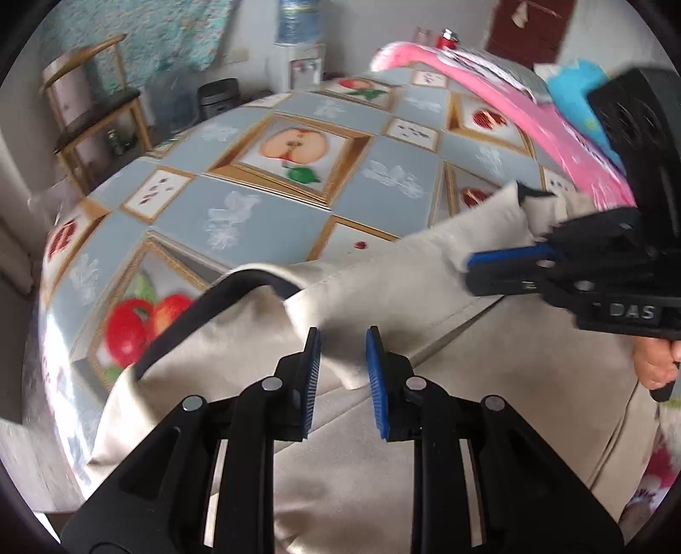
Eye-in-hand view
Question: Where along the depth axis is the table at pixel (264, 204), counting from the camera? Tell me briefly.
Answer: The table at pixel (264, 204) sits 7.7 inches from the camera.

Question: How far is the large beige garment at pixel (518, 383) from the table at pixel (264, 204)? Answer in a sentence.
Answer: The large beige garment at pixel (518, 383) and the table at pixel (264, 204) sit about 8.7 inches from each other.

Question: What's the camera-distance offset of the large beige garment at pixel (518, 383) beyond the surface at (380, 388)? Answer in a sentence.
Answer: The depth gap between the surface at (380, 388) and the farther large beige garment at pixel (518, 383) is 1.7 inches.

